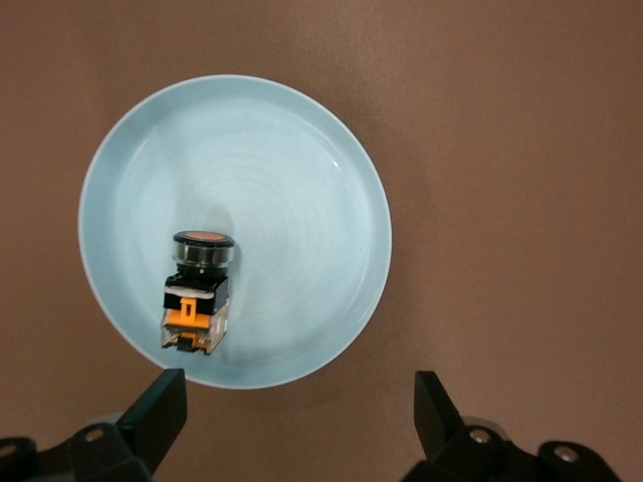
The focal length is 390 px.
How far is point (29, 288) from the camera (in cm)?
26.0
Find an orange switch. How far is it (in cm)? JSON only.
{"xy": [198, 291], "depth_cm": 21.6}
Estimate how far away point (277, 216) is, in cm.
24.2
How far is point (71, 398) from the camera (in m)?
0.272
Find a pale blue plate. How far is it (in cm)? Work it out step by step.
Position in the image: (286, 176)
Endpoints: (235, 75), (235, 389)
Apparent size = 389 - 75 = 314 px
Actual size ≈ 18.7 cm
Distance from the camera = focal length * actual size / apparent size = 390 * 18.7 / 314 = 23.2 cm
